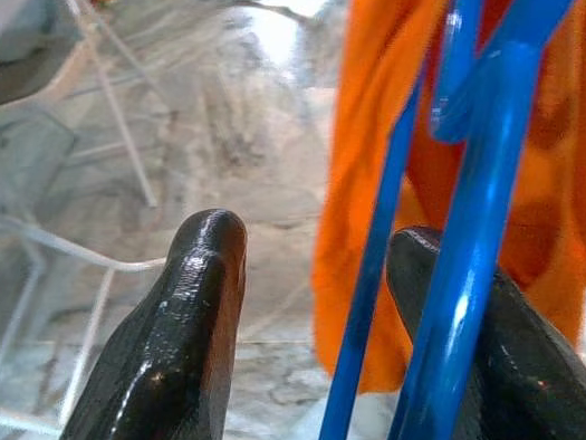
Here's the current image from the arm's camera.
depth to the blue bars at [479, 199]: 6.5 centimetres.
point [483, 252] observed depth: 6.5 centimetres.
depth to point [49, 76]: 99.1 centimetres.
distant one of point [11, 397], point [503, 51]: Point [11, 397].
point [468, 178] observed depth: 6.8 centimetres.
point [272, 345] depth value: 91.1 centimetres.
